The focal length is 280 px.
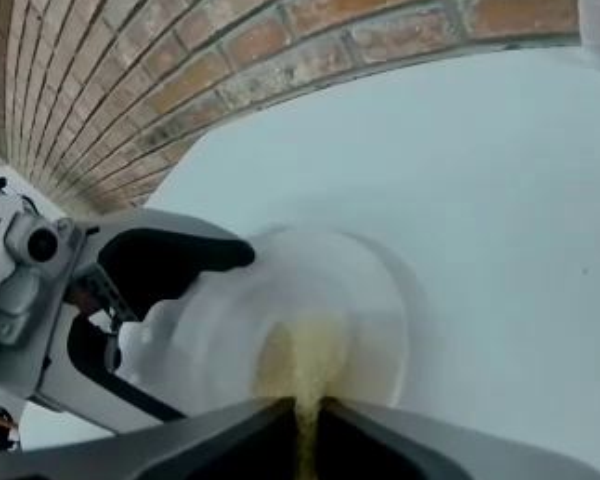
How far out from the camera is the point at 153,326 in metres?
0.211

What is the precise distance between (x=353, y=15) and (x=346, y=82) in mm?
87

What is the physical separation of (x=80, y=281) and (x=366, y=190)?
0.640 feet

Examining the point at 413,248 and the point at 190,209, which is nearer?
the point at 413,248

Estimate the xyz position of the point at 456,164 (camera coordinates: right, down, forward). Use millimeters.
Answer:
(103, -51, 169)

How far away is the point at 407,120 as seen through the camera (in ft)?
0.749

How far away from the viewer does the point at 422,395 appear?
10.0cm

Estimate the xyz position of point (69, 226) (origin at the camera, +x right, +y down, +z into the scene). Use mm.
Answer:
(-133, -10, 137)

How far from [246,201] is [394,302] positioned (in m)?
0.188

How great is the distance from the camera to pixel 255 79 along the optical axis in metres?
0.398

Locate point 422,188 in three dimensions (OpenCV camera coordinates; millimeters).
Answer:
(78, -34, 171)

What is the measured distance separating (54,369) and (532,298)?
0.220m

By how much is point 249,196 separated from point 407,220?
165 mm

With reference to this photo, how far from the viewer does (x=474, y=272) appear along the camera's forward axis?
0.120 metres

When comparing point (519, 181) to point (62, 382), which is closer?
point (62, 382)

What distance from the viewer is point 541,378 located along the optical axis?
79 millimetres

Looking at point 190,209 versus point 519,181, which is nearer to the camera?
point 519,181

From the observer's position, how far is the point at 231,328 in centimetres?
17.0

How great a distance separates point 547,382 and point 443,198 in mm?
113

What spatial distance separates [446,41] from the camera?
0.256 metres

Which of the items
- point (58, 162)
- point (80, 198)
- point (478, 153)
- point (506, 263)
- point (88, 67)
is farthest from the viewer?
point (80, 198)

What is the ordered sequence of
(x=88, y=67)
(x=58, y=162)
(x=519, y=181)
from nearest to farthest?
(x=519, y=181), (x=88, y=67), (x=58, y=162)

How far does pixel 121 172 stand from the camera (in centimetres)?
84.3
